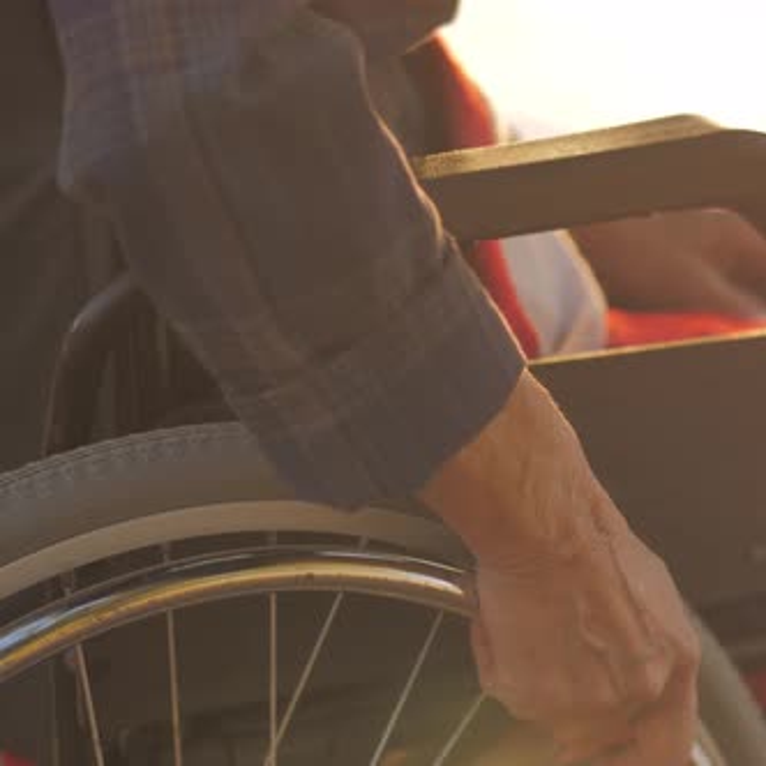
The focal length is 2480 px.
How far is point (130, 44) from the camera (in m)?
1.16
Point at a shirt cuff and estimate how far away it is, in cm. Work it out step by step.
Position in the image: (391, 397)
Opposite edges: (280, 469), (504, 324)
Size in pixels = √((504 - 280)² + (469 - 324)²) = 267 px
Actual size ≈ 12.9 cm
Distance = focal length × actual size / size in pixels = 2480 × 12.9 / 267 = 119.8 cm
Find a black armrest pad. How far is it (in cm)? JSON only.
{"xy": [649, 185], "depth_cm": 135.8}
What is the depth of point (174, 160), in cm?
114.8
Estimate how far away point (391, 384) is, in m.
1.20
